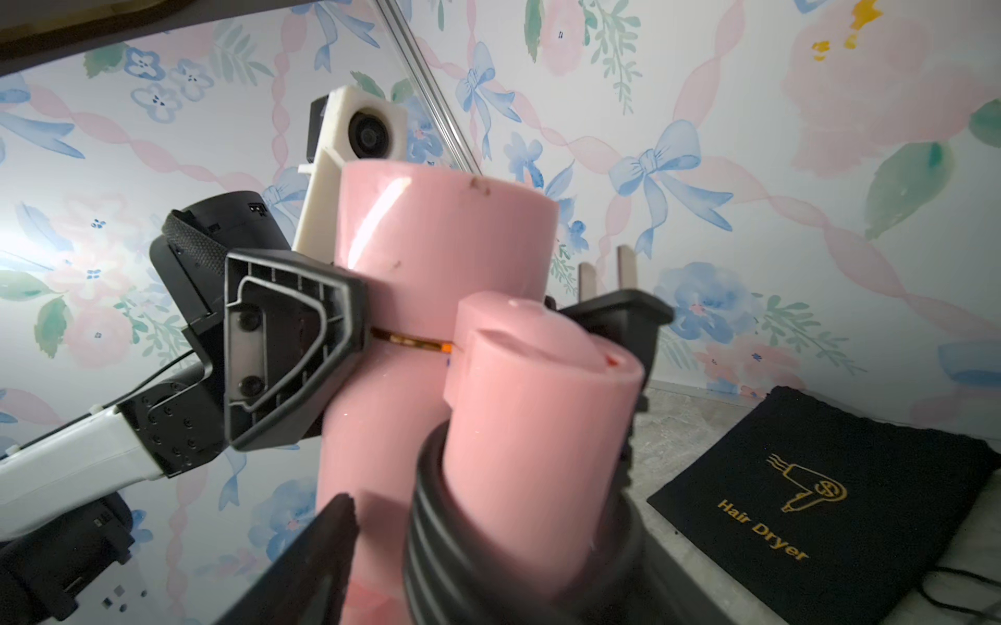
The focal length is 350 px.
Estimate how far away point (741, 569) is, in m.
0.38
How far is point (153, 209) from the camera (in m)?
0.60
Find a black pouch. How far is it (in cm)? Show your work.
Pixel: (825, 502)
Endpoints: (745, 586), (882, 423)
Size in the image = sqrt((882 - 745)^2 + (586 - 423)^2) = 213 px
True size ≈ 24.6 cm
Distance from the camera = focal length * true size / size in the image = 350 * 24.6 / 213 = 40.4 cm
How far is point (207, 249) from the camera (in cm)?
18.5
